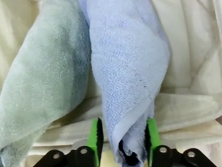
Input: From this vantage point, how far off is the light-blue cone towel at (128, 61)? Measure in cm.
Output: 13.8 centimetres
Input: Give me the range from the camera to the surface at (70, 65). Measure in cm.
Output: 22.9 centimetres
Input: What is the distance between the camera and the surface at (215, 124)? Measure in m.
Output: 0.181 metres
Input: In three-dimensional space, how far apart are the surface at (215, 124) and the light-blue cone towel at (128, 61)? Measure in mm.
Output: 130 millimetres
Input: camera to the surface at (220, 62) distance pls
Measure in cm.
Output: 18.7 centimetres
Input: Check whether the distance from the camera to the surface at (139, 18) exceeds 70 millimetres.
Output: yes
